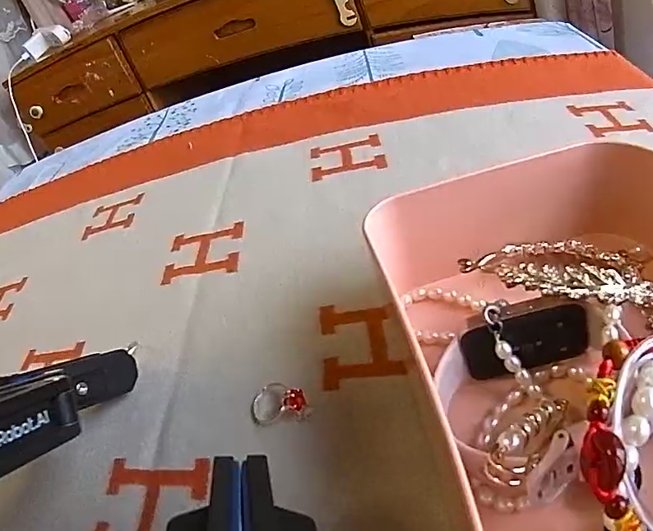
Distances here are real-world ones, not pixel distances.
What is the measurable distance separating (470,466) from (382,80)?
32.8cm

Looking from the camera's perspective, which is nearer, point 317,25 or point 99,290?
point 99,290

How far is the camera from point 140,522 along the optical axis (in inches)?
6.08

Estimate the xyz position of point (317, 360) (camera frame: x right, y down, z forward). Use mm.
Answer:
(-3, 37, 193)

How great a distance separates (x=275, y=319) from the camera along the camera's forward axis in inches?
8.55

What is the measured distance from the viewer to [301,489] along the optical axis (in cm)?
15.3

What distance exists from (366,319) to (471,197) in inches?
2.53

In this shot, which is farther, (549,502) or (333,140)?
(333,140)

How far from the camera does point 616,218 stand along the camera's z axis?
0.192 metres

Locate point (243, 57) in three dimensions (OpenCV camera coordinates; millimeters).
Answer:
(-154, -432, 965)

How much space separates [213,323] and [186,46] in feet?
2.972

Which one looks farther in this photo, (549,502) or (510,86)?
(510,86)

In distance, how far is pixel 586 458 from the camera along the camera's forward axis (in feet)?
0.325

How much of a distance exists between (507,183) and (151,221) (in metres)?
0.226

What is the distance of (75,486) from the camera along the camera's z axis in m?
0.172

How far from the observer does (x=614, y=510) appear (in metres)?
0.092

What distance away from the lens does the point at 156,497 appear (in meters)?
0.161
